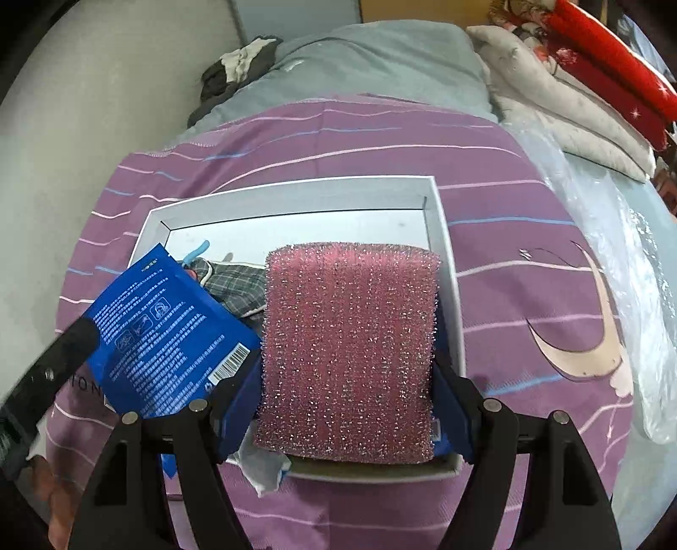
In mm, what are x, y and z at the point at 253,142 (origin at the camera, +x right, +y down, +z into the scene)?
(-98, -153, 238)

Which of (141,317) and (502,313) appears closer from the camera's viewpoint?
(141,317)

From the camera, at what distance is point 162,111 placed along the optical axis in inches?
15.91

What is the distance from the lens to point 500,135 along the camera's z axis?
0.23m

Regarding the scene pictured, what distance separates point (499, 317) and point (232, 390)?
6.29 inches

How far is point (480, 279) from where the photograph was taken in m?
0.16

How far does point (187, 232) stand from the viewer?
0.727 feet

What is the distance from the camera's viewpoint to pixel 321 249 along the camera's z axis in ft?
0.34

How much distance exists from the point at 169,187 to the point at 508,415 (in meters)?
0.33

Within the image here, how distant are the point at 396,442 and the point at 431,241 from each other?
0.14 meters

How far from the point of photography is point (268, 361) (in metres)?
0.10

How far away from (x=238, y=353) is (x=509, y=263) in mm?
182

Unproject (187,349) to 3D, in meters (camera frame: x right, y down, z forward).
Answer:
(-0.087, 0.036, 0.122)

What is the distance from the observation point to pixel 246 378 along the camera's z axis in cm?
8.8

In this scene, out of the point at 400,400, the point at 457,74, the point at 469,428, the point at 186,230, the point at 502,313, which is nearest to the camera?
the point at 469,428

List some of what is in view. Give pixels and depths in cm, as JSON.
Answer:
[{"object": "shallow white box", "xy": [440, 220], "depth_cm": 15.5}, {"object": "pink glittery scrubbing sponge", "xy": [349, 351], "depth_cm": 9.9}]

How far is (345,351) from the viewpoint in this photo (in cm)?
9.9

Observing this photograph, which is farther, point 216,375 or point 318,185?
point 318,185
